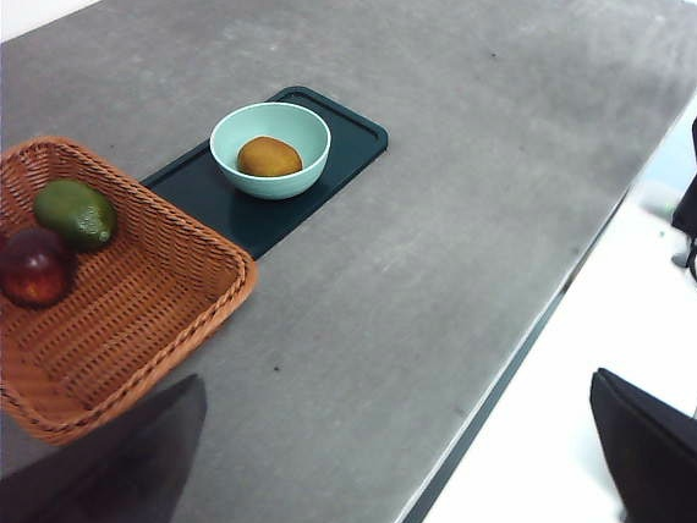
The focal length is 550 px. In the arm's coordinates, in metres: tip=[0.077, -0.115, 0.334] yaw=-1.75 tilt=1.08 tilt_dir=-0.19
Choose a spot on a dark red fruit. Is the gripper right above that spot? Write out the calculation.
Dark red fruit: at (37, 259)
Going straight down, the gripper lands: below the picture
Offset right in the picture ≈ -0.291 m
Offset up in the picture ≈ 0.236 m
Picture right, in the arm's axes = (cos(yaw), sin(yaw)) = (cos(-1.75), sin(-1.75)) = (-0.178, -0.984)
Picture up, in the arm's axes = (-sin(yaw), cos(yaw)) = (0.984, -0.178)
Move = offset right × picture right + offset up × picture up = -0.291 × (-0.178, -0.984) + 0.236 × (0.984, -0.178) = (0.284, 0.244) m
Goal = tip + move = (0.077, -0.115) + (0.284, 0.244) = (0.361, 0.129) m
Length of the move = √(0.284² + 0.244²) = 0.374 m
Lined up (within 0.02 m)? 0.374 ≥ 0.02, so no
